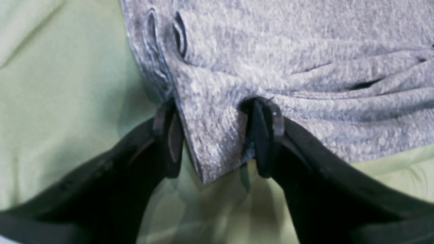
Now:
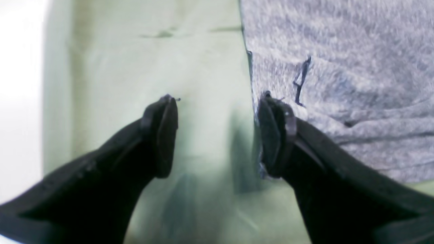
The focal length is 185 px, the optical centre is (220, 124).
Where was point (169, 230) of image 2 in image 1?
out of view
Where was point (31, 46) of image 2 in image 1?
out of view
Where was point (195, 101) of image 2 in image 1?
out of view
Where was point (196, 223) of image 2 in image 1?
out of view
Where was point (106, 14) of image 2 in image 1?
out of view
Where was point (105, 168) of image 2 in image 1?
on the gripper
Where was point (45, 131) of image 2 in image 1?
out of view
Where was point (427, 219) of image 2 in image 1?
on the gripper
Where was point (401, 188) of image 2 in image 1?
on the gripper
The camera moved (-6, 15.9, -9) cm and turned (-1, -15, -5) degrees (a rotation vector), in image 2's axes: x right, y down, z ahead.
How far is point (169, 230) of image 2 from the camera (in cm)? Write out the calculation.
Same point in image 1: out of view, so can't triangulate
Estimated depth ≈ 18.4 cm
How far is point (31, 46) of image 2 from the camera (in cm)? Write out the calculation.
Same point in image 1: out of view, so can't triangulate
Estimated depth ≈ 20.4 cm
